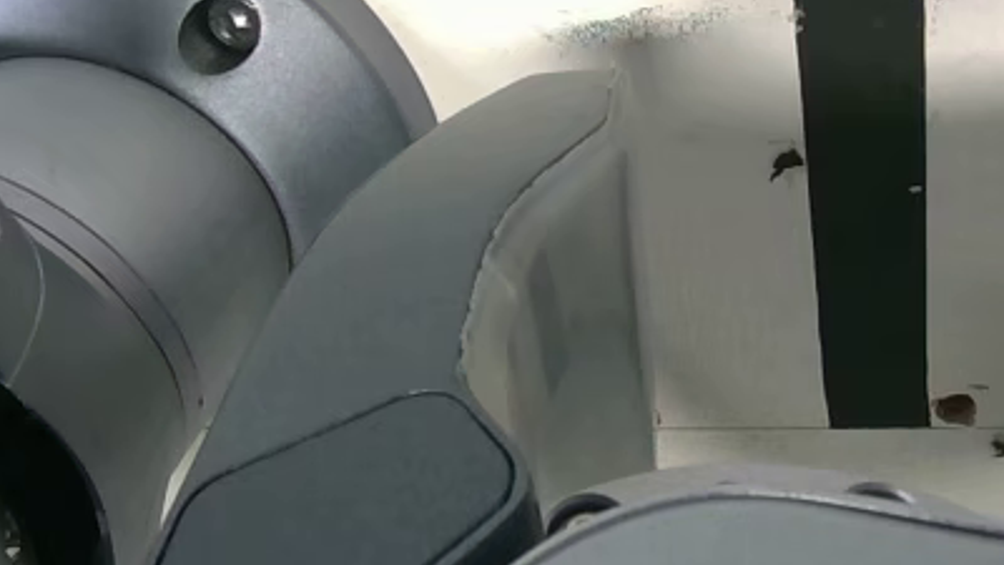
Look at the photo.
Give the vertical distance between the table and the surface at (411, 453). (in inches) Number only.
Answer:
4.0
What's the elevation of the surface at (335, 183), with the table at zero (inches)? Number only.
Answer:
0.7
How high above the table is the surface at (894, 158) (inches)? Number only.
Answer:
0.0
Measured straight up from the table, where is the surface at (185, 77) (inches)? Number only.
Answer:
0.9
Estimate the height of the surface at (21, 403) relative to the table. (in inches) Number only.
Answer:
3.2
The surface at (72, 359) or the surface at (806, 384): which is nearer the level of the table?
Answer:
surface at (806, 384)
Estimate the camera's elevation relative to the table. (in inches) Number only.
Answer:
5.8
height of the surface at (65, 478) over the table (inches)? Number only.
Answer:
3.2
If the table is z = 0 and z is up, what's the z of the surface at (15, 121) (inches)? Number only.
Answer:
1.6
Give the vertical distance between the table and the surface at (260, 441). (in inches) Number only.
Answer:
4.0
